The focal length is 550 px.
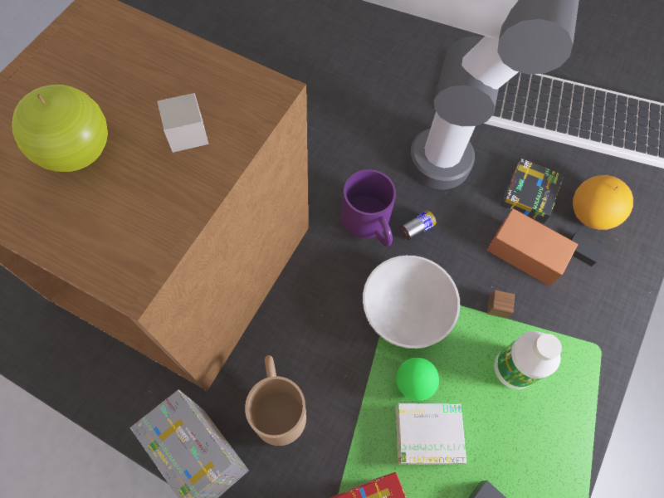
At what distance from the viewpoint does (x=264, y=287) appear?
784 millimetres

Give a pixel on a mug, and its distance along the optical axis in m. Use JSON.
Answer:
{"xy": [275, 408], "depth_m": 0.747}

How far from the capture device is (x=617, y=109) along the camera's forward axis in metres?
0.959

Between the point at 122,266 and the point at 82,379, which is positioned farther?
the point at 82,379

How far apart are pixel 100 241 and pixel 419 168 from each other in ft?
1.752

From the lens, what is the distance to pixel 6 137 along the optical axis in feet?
1.731

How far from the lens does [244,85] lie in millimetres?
562

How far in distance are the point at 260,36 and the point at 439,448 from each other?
769 mm

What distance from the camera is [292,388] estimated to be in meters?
0.688

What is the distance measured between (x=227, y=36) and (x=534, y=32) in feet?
2.016

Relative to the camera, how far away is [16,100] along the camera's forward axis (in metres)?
0.546

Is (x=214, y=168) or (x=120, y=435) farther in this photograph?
(x=120, y=435)

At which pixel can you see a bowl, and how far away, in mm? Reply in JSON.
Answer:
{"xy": [411, 301], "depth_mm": 816}

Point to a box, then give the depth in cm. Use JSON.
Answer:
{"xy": [188, 448], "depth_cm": 58.0}

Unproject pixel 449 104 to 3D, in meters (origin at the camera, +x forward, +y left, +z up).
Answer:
(0.727, -0.154, 0.190)

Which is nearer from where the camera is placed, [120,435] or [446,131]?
[120,435]

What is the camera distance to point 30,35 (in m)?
1.793

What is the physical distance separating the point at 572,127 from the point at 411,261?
392 mm

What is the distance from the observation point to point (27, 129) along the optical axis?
45.7 cm

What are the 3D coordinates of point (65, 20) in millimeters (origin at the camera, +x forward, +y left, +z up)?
(590, 283, 244)
